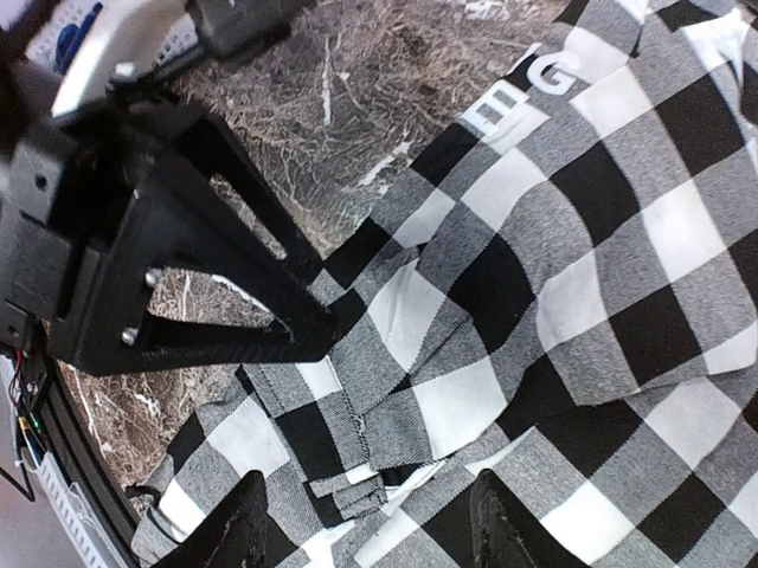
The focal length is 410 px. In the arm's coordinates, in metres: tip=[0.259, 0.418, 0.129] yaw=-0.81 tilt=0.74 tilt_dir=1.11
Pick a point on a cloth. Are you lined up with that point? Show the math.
Cloth: pixel (543, 295)
Spot straight below the gripper: (426, 444)
Error right in the picture ~ 0.054 m
Error up in the picture ~ 0.063 m
Picture right, in the arm's axes = (cos(yaw), sin(yaw)) = (cos(-0.81), sin(-0.81)) = (0.689, -0.724)
Picture up, in the arm's axes = (-sin(yaw), cos(yaw)) = (0.724, 0.689)
Move = error right * picture right + error up * picture up = 0.054 * (0.689, -0.724) + 0.063 * (0.724, 0.689) = (0.083, 0.004) m
Goal = tip + move = (0.259, 0.418) + (0.083, 0.004) = (0.342, 0.422) m
Length of the move = sqrt(0.083**2 + 0.004**2) = 0.083 m
Lined up (within 0.02 m)? 0.083 >= 0.02, so no
